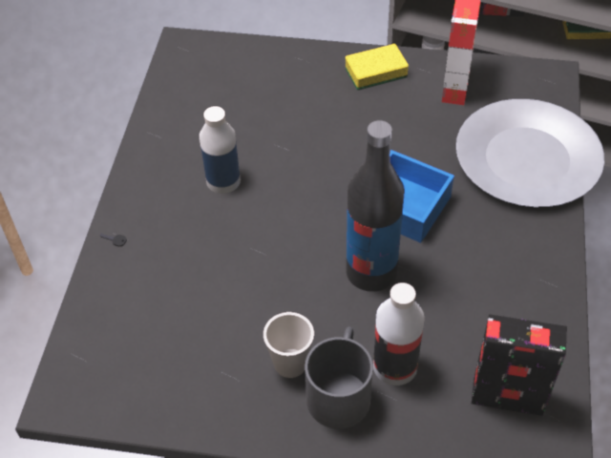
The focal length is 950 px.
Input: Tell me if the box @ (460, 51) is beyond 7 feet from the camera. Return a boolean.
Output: False
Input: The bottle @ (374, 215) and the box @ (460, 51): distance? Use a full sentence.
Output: Going straight from the bottle @ (374, 215) to the box @ (460, 51) covers 1.4 feet.
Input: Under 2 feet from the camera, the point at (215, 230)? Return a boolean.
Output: False
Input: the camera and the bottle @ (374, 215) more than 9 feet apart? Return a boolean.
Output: False
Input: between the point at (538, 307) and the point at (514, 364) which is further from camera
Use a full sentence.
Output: Between the point at (538, 307) and the point at (514, 364), the more distant from the lens is the point at (538, 307).
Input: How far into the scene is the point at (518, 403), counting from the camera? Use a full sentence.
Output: Seen from the camera, the point at (518, 403) lies at a depth of 4.1 feet.
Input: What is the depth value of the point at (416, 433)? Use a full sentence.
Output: The point at (416, 433) sits 4.1 feet from the camera.
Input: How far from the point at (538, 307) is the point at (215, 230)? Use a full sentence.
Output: The 3D distance between the point at (215, 230) and the point at (538, 307) comes to 1.6 feet.
